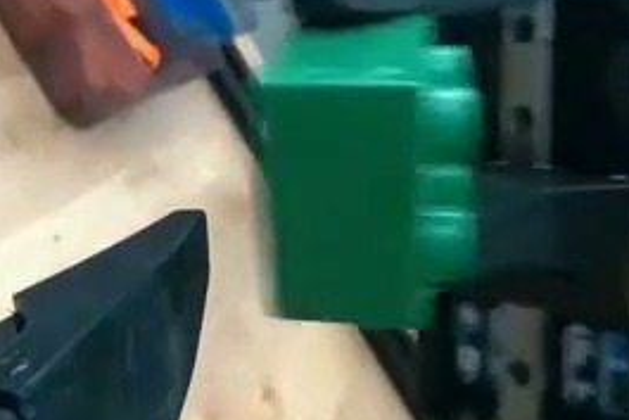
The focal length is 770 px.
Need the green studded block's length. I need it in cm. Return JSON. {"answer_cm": 4.1}
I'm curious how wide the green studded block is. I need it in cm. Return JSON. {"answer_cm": 2.7}
